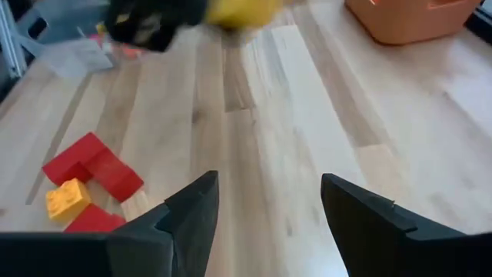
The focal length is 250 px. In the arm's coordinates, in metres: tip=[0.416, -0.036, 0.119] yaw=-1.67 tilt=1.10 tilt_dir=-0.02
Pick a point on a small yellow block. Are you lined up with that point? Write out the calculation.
Small yellow block: at (67, 199)
Spot straight below the gripper: (285, 267)
Error right in the picture ~ -0.207 m
Error up in the picture ~ 0.060 m
Picture right, in the arm's axes = (cos(yaw), sin(yaw)) = (cos(-1.67), sin(-1.67)) = (-0.099, -0.995)
Picture up, in the arm's axes = (-sin(yaw), cos(yaw)) = (0.995, -0.099)
Move = error right * picture right + error up * picture up = -0.207 * (-0.099, -0.995) + 0.060 * (0.995, -0.099) = (0.080, 0.200) m
Target = tip + move = (0.416, -0.036) + (0.080, 0.200) = (0.496, 0.164) m
Distance to move = sqrt(0.080**2 + 0.200**2) = 0.215 m
Lined up (within 0.02 m)? 0.215 >= 0.02, so no
